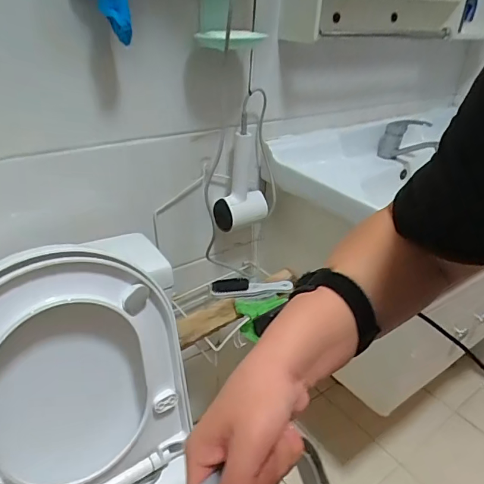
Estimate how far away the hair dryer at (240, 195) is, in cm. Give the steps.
Edges: (237, 131), (256, 222)
Actual size across the view ≈ 20.2 cm
Size in pixels = √((256 − 237)² + (222 − 131)²) = 93 px
Focal length ≈ 430 px
Depth = focal length × actual size / size in pixels = 430 × 20.2 / 93 = 93.4 cm
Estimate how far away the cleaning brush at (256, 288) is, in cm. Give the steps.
Edges: (210, 287), (293, 287)
Actual size across the view ≈ 18.3 cm
Size in pixels = 293 − 210 = 83 px
Depth = focal length × actual size / size in pixels = 430 × 18.3 / 83 = 94.8 cm
